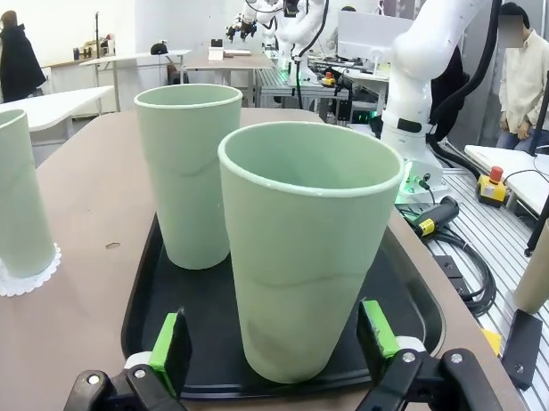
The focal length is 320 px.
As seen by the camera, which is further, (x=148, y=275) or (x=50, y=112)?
(x=50, y=112)

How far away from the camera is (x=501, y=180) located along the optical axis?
760mm

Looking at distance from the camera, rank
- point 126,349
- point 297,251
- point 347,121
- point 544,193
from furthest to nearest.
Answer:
point 347,121 > point 544,193 > point 126,349 > point 297,251

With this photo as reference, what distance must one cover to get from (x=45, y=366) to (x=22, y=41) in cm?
375.0

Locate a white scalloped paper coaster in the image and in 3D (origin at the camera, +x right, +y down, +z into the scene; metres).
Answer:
(30,284), at (-0.246, 0.080, 0.253)

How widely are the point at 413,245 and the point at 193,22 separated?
16.561 ft

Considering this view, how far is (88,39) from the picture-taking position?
138.53 inches

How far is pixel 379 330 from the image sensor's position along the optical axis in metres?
0.10

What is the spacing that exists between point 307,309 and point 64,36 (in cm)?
502.5

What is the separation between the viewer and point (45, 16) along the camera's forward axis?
3153mm

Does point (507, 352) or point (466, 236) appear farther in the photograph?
point (466, 236)

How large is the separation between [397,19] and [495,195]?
1.59 m

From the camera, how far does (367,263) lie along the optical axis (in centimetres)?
15.1

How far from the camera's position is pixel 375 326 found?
4.18 inches

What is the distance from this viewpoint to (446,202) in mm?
648

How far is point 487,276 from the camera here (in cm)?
49.1

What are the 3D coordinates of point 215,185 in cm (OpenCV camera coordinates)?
(-4.7, -1.6, 25.1)

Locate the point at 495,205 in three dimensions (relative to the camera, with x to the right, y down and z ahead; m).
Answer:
(0.607, -0.001, 0.744)
